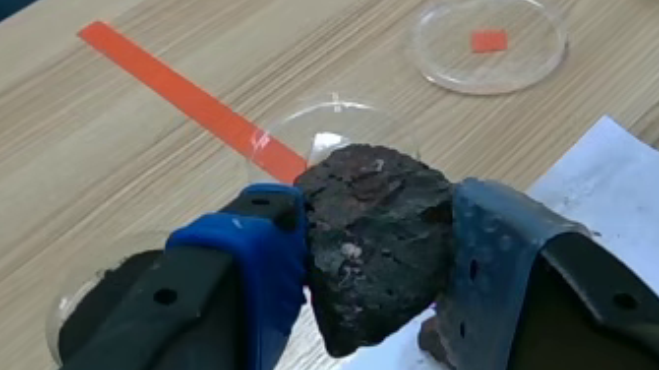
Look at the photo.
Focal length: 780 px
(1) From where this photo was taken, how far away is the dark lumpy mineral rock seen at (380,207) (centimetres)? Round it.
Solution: 13 centimetres
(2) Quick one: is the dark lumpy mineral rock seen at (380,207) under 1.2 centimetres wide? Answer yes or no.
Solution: No
